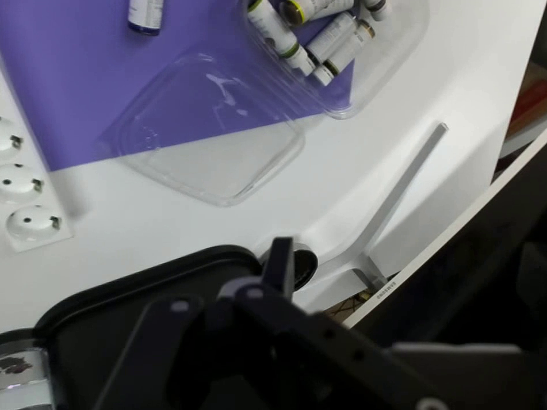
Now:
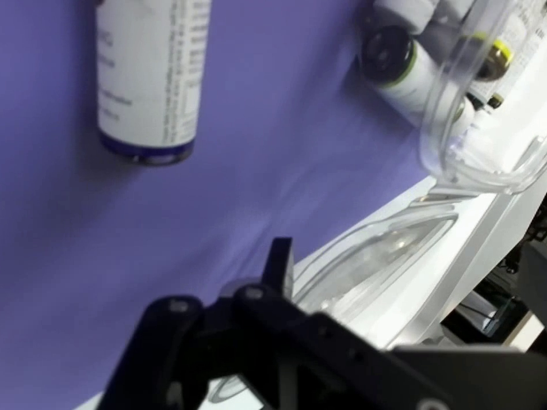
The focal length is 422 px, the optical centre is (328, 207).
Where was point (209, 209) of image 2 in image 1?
[174, 75]
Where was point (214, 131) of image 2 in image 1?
[176, 37]
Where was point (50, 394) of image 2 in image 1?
[97, 141]
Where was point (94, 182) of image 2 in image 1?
[126, 43]
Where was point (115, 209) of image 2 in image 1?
[133, 57]
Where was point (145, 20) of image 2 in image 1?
out of view
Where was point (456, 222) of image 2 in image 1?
[370, 167]
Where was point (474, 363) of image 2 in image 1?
on the gripper
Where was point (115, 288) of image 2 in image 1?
[129, 97]
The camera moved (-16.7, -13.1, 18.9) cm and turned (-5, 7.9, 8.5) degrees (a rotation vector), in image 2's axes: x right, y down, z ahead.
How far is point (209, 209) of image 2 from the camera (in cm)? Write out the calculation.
Same point in image 1: (174, 75)
Lens distortion: small
Without the rotation = (174, 75) rotated by (5, -7.9, -8.5) degrees = (75, 54)
Disparity in y = 54 - 209 = -155 px
Pixels from centre = 54 - 207 = -153 px
Depth = (focal length × move down - pixels from centre × move ahead) / disparity = (422 × (-13.1) - (-153) × 18.9) / (-155) = (-5528.2 - (-2891.7)) / (-155) = -2636.5 / (-155) = 17.0 cm
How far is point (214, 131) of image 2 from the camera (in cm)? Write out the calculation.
Same point in image 1: (176, 37)
Lens distortion: small
Without the rotation = (176, 37) rotated by (5, -7.9, -8.5) degrees = (69, 11)
Disparity in x = 69 - 214 = -145 px
Pixels from centre = 69 - 328 = -259 px
Depth = (focal length × move right - pixels from centre × move ahead) / disparity = (422 × (-16.7) - (-259) × 18.9) / (-145) = (-7047.4 - (-4895.1)) / (-145) = -2152.3 / (-145) = 14.8 cm
